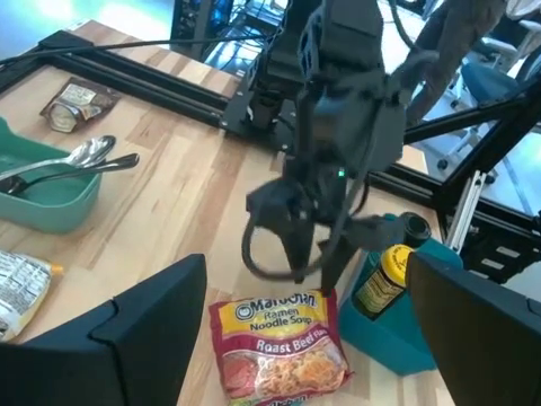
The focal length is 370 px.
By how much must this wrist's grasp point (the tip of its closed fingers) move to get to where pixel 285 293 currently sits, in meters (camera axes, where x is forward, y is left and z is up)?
(0.344, -0.006, -0.093)

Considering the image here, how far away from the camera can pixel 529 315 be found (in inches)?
2.61

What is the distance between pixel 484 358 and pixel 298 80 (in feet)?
1.676

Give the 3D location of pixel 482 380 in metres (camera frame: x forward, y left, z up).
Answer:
(0.073, -0.044, -0.037)

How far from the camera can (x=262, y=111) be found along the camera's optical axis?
594 millimetres

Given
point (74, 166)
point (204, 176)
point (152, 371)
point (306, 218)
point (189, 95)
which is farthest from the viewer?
point (189, 95)

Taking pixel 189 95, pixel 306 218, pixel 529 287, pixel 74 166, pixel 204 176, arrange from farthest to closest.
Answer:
pixel 529 287 → pixel 189 95 → pixel 204 176 → pixel 74 166 → pixel 306 218

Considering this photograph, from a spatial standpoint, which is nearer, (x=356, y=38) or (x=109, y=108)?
(x=356, y=38)

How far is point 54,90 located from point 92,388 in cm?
63.4

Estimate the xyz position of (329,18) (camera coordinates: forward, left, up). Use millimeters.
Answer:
(330, -54, 167)

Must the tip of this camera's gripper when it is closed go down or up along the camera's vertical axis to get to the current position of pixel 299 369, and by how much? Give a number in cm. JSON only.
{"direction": "down", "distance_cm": 13.9}

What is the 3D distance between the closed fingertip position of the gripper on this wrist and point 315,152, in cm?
24.7

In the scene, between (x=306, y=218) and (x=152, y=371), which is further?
(x=306, y=218)

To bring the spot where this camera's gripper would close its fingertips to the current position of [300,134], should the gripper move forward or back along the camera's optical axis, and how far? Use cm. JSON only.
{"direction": "forward", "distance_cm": 24.8}

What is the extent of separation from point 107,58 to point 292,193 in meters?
0.502

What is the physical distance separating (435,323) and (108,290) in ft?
1.222

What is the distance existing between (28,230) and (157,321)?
1.358 feet

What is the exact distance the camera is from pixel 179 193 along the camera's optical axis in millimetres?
508

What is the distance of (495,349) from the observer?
0.069 metres

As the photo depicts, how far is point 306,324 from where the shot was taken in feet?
1.237

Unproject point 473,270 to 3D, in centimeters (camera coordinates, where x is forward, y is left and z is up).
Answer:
(71.9, -40.9, -13.5)

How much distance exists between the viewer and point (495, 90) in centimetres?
222.1

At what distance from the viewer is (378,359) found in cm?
42.2

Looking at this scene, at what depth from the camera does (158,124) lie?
1.938ft

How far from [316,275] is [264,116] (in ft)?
0.891

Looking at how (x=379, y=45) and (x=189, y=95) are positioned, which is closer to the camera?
(x=379, y=45)

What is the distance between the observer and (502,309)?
6.8cm
